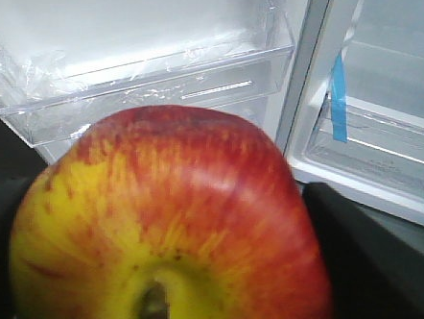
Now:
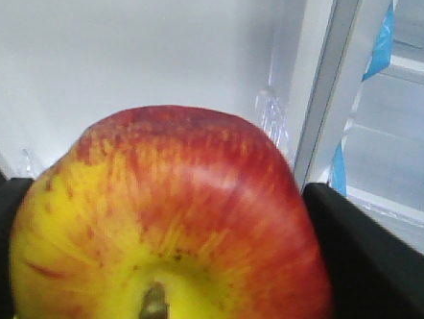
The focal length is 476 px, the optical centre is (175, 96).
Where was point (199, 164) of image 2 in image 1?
moved
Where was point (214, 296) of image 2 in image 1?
moved
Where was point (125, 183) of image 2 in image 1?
moved
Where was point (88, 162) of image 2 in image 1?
moved
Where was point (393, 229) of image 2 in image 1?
[393, 140]
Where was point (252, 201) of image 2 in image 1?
moved
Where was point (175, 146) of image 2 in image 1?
moved
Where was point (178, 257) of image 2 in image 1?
moved
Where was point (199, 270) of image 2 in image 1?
moved
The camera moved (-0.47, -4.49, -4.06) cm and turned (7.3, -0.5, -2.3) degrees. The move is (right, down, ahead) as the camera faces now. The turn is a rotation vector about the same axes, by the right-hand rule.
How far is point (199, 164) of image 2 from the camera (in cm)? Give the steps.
In image 1: it moved, so can't triangulate
Estimated depth: about 8.7 cm
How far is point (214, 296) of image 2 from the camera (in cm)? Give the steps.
In image 1: it moved, so can't triangulate
Estimated depth: about 8.3 cm
